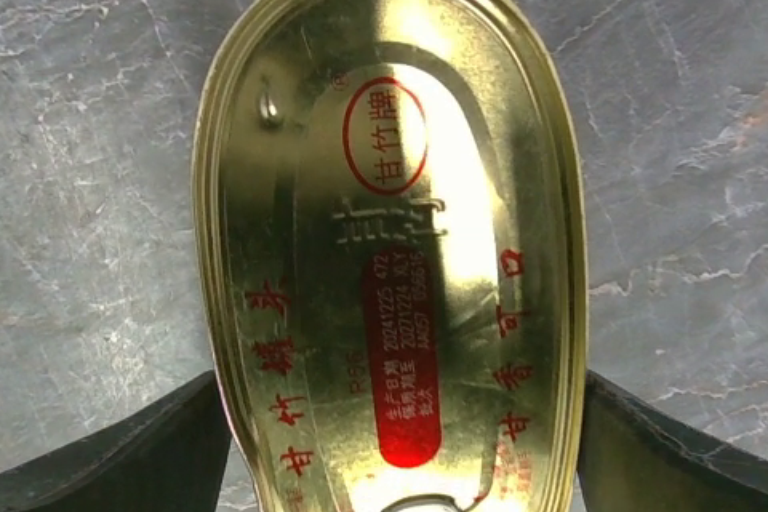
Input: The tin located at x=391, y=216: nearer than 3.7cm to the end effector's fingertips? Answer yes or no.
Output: No
